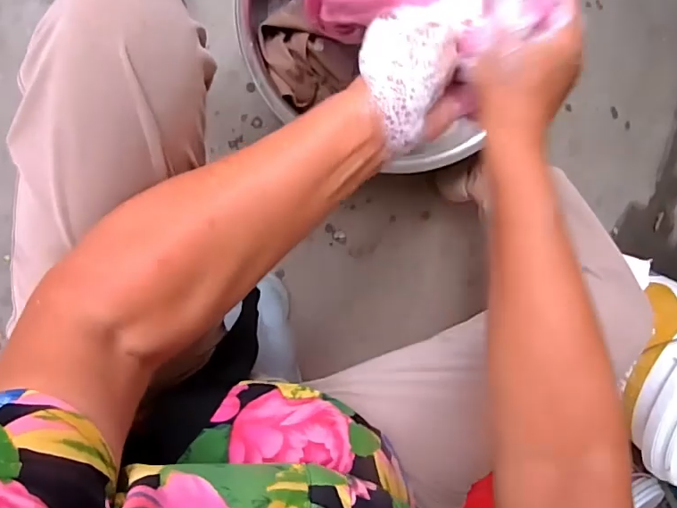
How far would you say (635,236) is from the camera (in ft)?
3.12

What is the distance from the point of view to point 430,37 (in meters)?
0.29

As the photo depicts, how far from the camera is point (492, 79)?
305 millimetres

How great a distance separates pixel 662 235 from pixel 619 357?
0.71 meters

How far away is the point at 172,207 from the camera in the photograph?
0.870ft

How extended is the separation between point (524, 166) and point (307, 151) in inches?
4.92

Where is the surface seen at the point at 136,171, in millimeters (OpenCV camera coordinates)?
(-104, -42, 267)

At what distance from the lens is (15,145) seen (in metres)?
0.26

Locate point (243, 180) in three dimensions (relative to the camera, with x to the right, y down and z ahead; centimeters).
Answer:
(-4.9, -3.8, 27.9)

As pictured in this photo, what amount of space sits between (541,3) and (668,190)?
85.4cm

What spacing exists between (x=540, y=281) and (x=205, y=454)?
226mm

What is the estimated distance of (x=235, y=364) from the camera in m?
0.40

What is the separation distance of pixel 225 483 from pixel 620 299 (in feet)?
1.18

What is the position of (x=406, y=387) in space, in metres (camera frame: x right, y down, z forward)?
(0.061, 0.121, 0.487)

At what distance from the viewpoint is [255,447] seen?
327mm

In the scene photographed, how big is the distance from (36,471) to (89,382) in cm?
5.3

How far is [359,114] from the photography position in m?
0.30

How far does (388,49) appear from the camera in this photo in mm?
302
